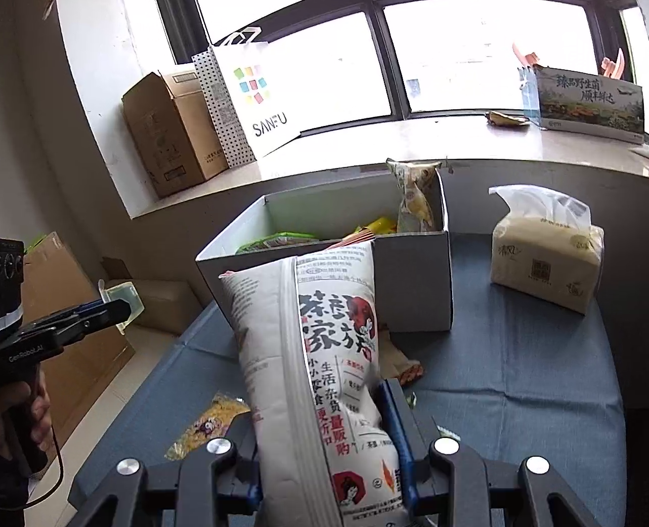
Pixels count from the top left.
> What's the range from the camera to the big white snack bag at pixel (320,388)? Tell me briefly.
It's about 8.3 centimeters away.
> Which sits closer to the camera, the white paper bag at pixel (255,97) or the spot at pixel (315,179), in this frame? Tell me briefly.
the spot at pixel (315,179)
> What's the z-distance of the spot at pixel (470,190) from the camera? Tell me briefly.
The camera is 43.4 centimeters from the spot at pixel (470,190).
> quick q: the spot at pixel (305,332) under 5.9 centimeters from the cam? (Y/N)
N
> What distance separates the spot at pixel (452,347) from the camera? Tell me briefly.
The camera is 29.2 centimeters from the spot at pixel (452,347).
